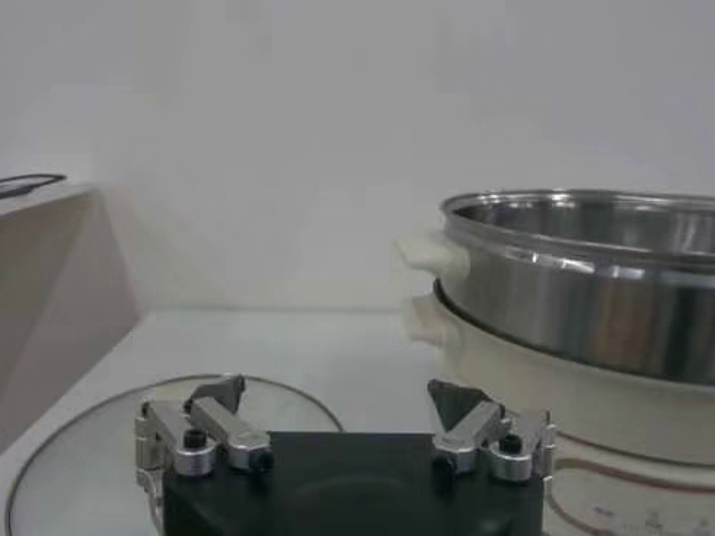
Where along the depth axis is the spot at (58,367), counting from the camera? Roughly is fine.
791mm
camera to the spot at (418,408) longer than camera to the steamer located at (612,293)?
yes
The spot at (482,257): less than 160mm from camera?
no
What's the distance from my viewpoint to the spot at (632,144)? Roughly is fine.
701mm
